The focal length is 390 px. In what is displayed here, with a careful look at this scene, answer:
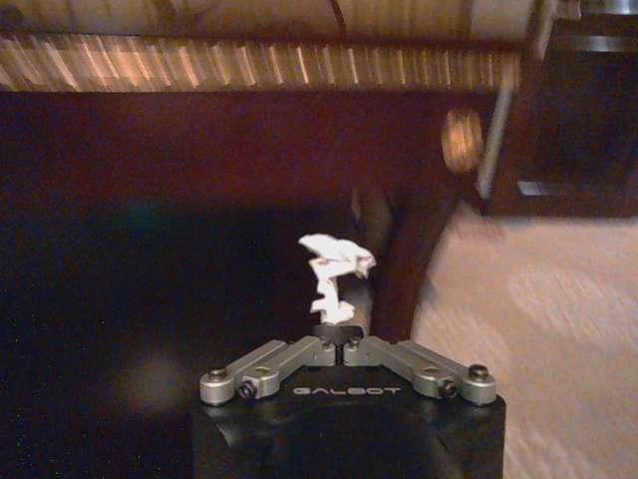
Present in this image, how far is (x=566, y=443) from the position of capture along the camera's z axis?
78.4 cm

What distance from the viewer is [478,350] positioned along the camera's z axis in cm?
100.5

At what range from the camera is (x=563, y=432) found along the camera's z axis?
80.7 cm

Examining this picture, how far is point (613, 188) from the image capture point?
1653 mm

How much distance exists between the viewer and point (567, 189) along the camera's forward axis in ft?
5.377

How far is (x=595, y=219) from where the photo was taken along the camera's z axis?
170.3cm
